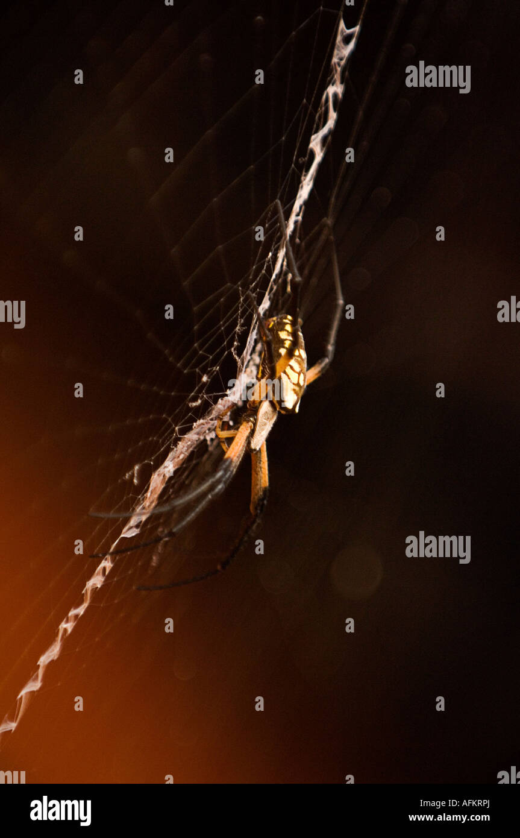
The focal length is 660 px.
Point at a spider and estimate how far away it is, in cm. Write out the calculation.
Pixel: (255, 415)
Opposite edges: (161, 589), (332, 240)
Apparent size = sqrt((332 - 161)^2 + (589 - 240)^2) = 389 px
Physical size: about 5.6 cm
Depth = focal length * physical size / apparent size = 660 * 5.6 / 389 = 9.5 cm
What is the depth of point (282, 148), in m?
0.12
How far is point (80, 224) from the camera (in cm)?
10.3
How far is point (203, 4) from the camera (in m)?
0.11
